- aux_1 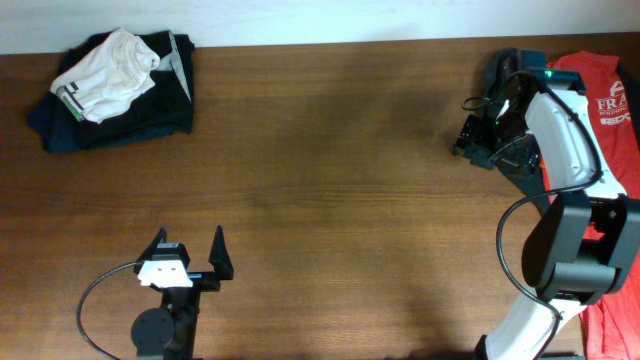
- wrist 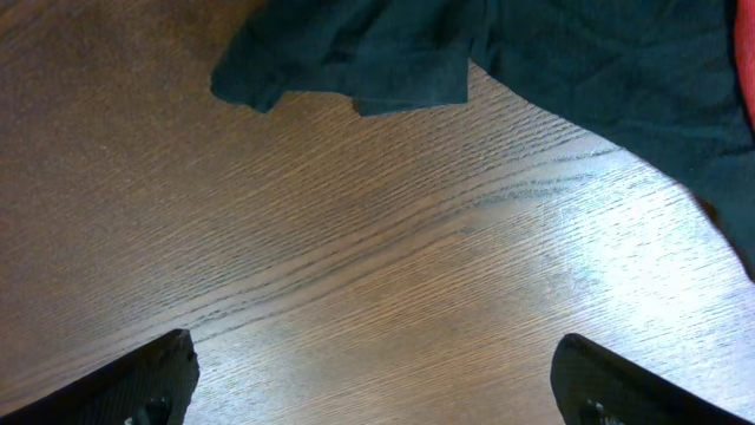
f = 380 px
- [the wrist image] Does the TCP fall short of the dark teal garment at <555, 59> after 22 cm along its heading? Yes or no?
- No
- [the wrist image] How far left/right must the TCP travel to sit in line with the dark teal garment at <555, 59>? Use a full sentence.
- The lateral move that lines the hand up with the dark teal garment at <555, 59> is 7.5 cm right.
